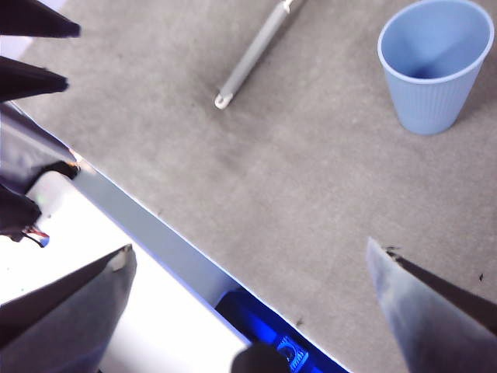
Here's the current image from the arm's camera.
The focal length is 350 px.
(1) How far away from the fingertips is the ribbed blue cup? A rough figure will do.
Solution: Looks like 0.28 metres.
